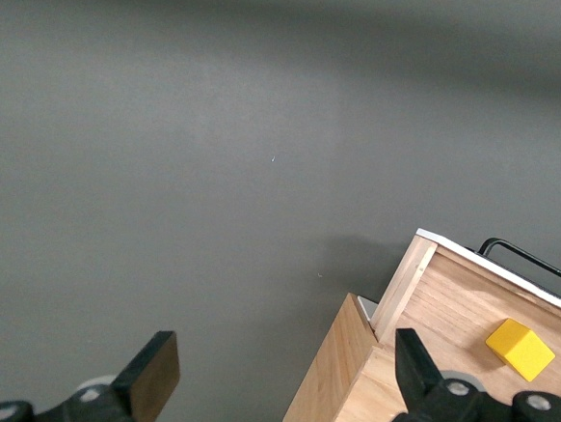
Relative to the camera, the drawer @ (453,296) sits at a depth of 505mm.
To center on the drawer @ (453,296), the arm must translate right.
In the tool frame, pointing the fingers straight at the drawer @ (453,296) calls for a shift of 203mm right and 82mm down.
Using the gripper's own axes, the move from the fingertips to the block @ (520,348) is 277mm right, 138mm down and 300mm forward.
